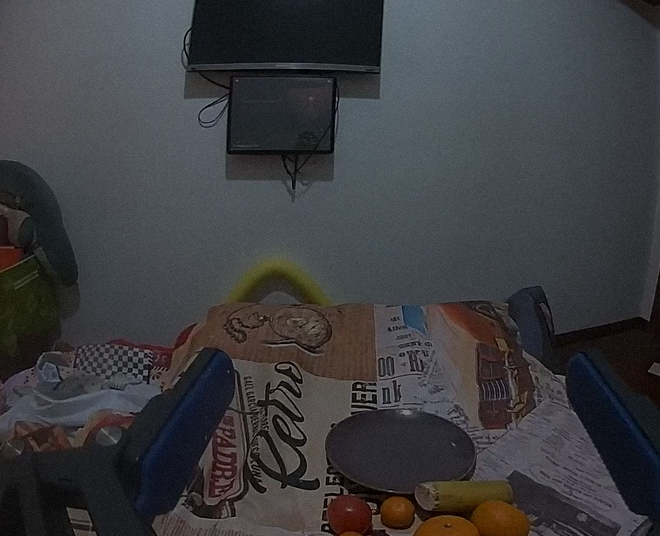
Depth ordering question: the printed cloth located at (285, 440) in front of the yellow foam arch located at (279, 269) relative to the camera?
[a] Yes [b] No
a
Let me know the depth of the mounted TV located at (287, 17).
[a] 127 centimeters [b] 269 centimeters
a
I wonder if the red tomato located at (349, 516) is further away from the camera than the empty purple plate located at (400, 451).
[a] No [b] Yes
a
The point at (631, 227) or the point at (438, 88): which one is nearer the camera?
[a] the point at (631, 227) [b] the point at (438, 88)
b
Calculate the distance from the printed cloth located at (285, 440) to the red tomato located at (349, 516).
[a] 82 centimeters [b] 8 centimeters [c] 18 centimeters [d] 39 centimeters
c
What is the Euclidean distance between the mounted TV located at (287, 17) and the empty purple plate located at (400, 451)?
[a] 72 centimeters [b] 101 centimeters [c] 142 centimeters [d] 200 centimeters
c
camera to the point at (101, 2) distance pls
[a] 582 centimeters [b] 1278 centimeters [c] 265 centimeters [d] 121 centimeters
d
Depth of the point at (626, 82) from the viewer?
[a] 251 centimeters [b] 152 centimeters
b
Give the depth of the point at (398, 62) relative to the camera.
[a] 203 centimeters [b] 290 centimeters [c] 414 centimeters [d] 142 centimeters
d
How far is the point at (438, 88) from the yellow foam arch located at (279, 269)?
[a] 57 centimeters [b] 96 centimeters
b
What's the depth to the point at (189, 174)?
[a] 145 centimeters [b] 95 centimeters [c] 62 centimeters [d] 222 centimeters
a
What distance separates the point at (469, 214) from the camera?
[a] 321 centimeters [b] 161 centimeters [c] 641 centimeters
b
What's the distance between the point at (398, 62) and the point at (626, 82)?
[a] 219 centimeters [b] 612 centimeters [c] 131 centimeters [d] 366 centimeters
c
